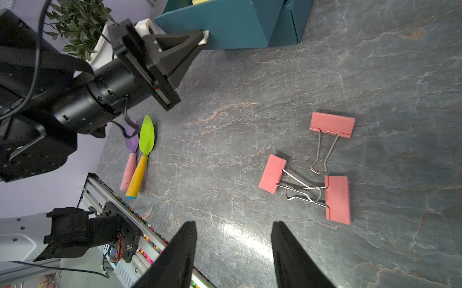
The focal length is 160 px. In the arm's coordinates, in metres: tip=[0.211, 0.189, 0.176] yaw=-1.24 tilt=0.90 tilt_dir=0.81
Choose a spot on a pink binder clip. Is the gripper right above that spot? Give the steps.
Pink binder clip: pixel (336, 204)
Spot straight below the gripper: (292, 211)
Error right in the image ~ 0.055 m
Error up in the image ~ 0.010 m
Image right, in the arm's axes = (cos(yaw), sin(yaw)) = (cos(-1.24), sin(-1.24)) = (0.325, -0.946)
Image up, in the arm's axes = (-sin(yaw), cos(yaw)) = (0.946, 0.325)
Move = error right * image right + error up * image up = 0.055 * (0.325, -0.946) + 0.010 * (0.946, 0.325) = (0.027, -0.049) m
New position = tip + move = (0.211, 0.189) + (0.027, -0.049) = (0.238, 0.140) m
Length of the move = sqrt(0.027**2 + (-0.049)**2) = 0.056 m
Lined up (within 0.02 m)? 0.056 >= 0.02, so no
